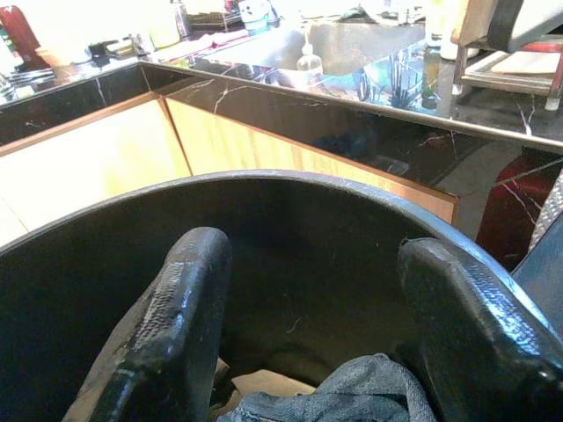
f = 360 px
- distance from camera to the blue cloth near column 352, row 390? (in cm)
- Looking through the camera, the blue cloth near column 352, row 390 is about 21.3 centimetres away.
- How far from the camera would you say the surface at column 69, row 181 is? (in cm)
- The photo places the surface at column 69, row 181 at a depth of 118.5 centimetres.
- From the camera's point of view, is the surface at column 429, row 247 or the surface at column 338, row 159 farther away?
- Of the pair the surface at column 338, row 159 and the surface at column 429, row 247, the one farther out is the surface at column 338, row 159.
- Okay, the surface at column 517, row 221 versus the surface at column 150, row 225: which one's closer to the camera?
- Measured from the camera, the closer of the surface at column 517, row 221 and the surface at column 150, row 225 is the surface at column 150, row 225.
- is the surface at column 305, row 133 behind the surface at column 82, row 109 depth-wise
- No
- The surface at column 305, row 133 and the blue cloth near column 352, row 390: distance? (in cm)
- The direct distance between the surface at column 305, row 133 and the blue cloth near column 352, row 390 works out to 52.4 centimetres.
- Say how far the surface at column 69, row 181 is from the surface at column 429, row 247. (in cm)
- The actual distance between the surface at column 69, row 181 and the surface at column 429, row 247 is close to 133.5 centimetres.
